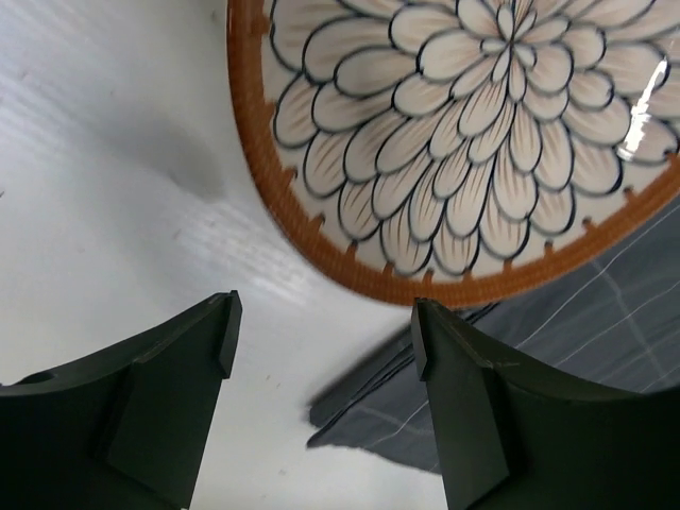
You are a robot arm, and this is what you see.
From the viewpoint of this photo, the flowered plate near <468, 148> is 17.1cm away.
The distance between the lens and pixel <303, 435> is 30.0cm.
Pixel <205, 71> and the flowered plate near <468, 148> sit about 10.4cm from each other.
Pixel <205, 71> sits 12.8cm from the camera.
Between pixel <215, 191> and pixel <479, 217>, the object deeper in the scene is pixel <479, 217>.
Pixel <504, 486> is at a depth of 7.5cm.
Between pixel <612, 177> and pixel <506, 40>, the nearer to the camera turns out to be pixel <506, 40>.
